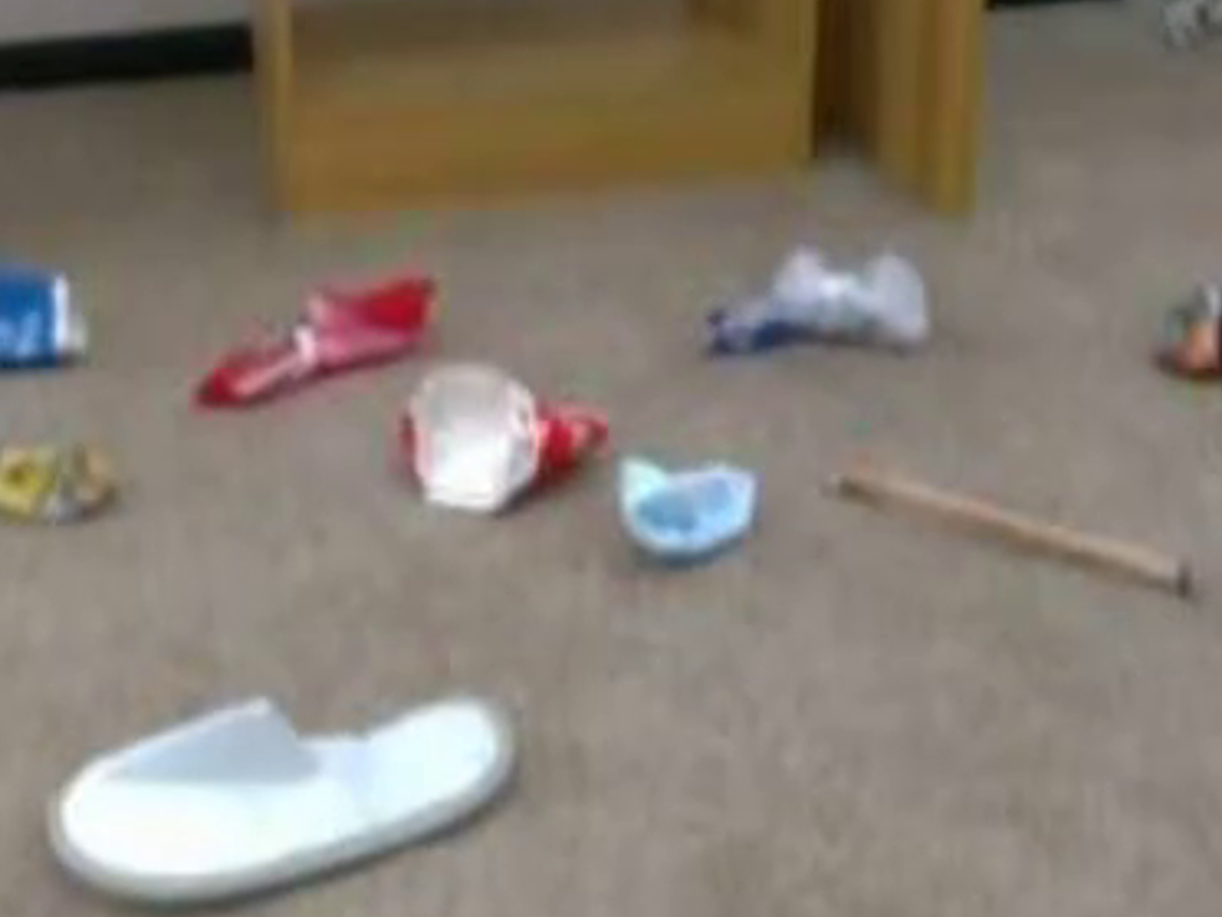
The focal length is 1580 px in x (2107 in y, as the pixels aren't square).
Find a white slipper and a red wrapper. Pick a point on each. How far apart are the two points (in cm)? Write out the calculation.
White slipper: at (238, 806), depth ~ 87.0 cm
Red wrapper: at (379, 320), depth ~ 137.0 cm
Difference in the image plane ~ 21.4 cm
Depth difference = 137.0 - 87.0 = 50.0 cm
Straight-line distance = sqrt(difference in the image plane**2 + depth difference**2) = sqrt(21.4**2 + 50.0**2) = 54.4 cm
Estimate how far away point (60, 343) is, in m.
1.363
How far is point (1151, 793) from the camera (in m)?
0.907
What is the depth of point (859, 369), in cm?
134.9
